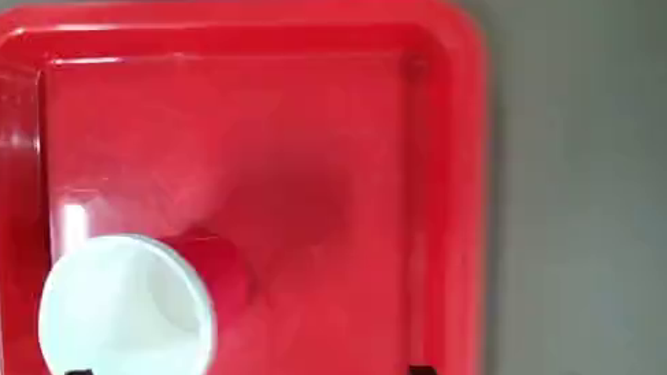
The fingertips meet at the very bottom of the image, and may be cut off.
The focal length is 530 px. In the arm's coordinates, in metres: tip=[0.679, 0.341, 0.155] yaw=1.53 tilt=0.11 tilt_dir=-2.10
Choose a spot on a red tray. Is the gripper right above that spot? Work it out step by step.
Red tray: at (300, 127)
Where the gripper would land: (297, 266)
Gap right in the image ≈ 0.003 m
Gap up in the image ≈ 0.077 m
Image right, in the arm's axes = (cos(yaw), sin(yaw)) = (cos(1.53), sin(1.53)) = (0.041, 0.999)
Image up, in the arm's axes = (-sin(yaw), cos(yaw)) = (-0.999, 0.041)
Move = gap right × image right + gap up × image up = 0.003 × (0.041, 0.999) + 0.077 × (-0.999, 0.041) = (-0.077, 0.006) m
Goal = tip + move = (0.679, 0.341) + (-0.077, 0.006) = (0.602, 0.347) m
Distance to move = √((-0.077)² + 0.006²) = 0.077 m
Lined up (within 0.02 m)? 0.077 ≥ 0.02, so no
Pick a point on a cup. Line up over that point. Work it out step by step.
Cup: at (129, 300)
Where the gripper would land: (297, 266)
Gap right in the image ≈ -0.054 m
Gap up in the image ≈ 0.010 m, ignoring height (the point only appears below the landing spot because of the viewpoint)
Image right, in the arm's axes = (cos(yaw), sin(yaw)) = (cos(1.53), sin(1.53)) = (0.041, 0.999)
Image up, in the arm's axes = (-sin(yaw), cos(yaw)) = (-0.999, 0.041)
Move = gap right × image right + gap up × image up = -0.054 × (0.041, 0.999) + 0.010 × (-0.999, 0.041) = (-0.012, -0.054) m
Goal = tip + move = (0.679, 0.341) + (-0.012, -0.054) = (0.667, 0.287) m
Distance to move = √((-0.012)² + (-0.054)²) = 0.055 m
Lined up already (within 0.02 m)? 0.055 ≥ 0.02, so no
